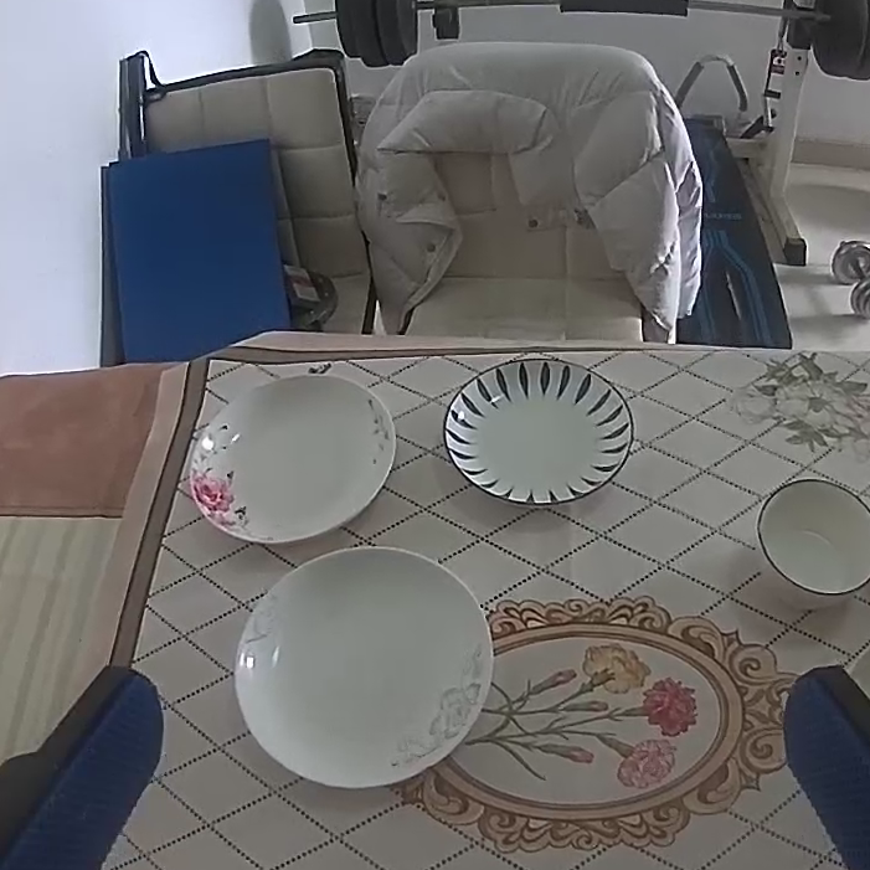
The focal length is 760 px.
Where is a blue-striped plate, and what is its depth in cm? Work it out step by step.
Location: (539, 431)
Endpoints: (444, 448), (631, 414)
Apparent size = √((631 − 444)² + (448 − 414)²) = 190 px
True size ≈ 18.8 cm
Distance = focal length × true size ÷ apparent size = 760 × 18.8 ÷ 190 = 75.2 cm
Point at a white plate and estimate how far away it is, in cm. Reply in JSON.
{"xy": [364, 663], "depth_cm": 60.0}
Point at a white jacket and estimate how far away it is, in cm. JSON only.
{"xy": [526, 176], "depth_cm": 119.2}
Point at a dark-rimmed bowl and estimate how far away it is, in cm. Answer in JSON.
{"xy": [818, 541], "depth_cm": 63.8}
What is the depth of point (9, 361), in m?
0.93
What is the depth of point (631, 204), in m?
1.17
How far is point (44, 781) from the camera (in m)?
0.09
